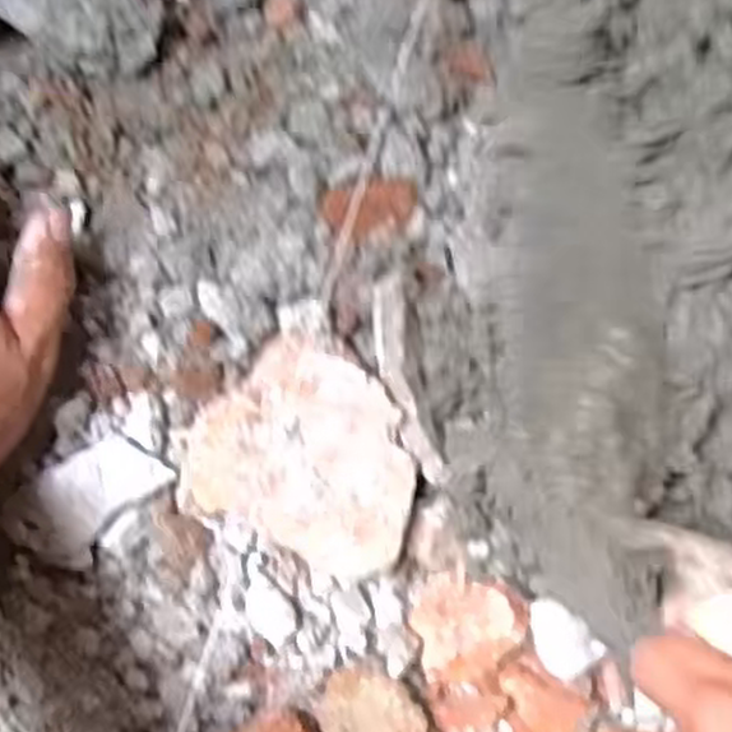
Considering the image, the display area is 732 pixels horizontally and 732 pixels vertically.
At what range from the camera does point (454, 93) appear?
0.418 metres

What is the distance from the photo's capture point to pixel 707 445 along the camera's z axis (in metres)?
0.426

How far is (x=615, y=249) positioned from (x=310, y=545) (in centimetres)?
16.7

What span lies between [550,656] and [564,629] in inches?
0.52

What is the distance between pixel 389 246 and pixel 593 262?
3.15 inches

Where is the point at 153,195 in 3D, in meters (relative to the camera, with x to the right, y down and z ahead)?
(-0.089, -0.070, 0.419)

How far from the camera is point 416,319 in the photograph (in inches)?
16.33

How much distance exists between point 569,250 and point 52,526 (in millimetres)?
230

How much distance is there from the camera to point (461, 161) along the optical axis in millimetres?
421

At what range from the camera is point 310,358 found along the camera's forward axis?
396mm

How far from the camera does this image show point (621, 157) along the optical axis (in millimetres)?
406

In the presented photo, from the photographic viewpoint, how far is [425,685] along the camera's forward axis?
0.436m

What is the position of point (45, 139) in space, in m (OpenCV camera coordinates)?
(-0.130, -0.091, 0.408)

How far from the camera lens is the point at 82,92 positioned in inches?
16.08

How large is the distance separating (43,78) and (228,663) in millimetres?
252

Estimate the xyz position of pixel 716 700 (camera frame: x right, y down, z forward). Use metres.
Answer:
(0.104, 0.101, 0.303)

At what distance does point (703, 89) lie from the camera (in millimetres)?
401

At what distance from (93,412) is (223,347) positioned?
60mm
